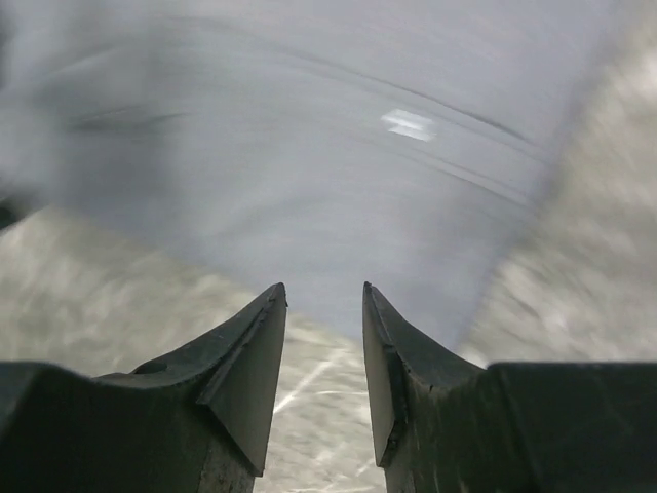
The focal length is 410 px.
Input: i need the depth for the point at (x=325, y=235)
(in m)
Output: 0.268 metres
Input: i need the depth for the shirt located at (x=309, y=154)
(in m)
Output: 0.259 metres
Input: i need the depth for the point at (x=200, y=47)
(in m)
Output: 0.264 metres
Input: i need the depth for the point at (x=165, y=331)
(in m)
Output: 0.322 metres
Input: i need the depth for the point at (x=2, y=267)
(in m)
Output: 0.359 metres
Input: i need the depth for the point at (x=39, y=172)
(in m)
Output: 0.324 metres
